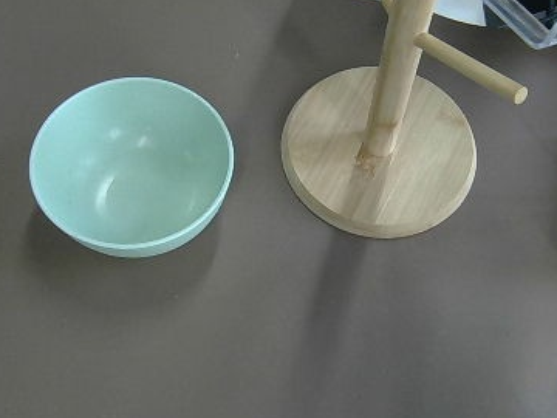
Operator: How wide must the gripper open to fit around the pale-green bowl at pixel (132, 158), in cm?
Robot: 13.3
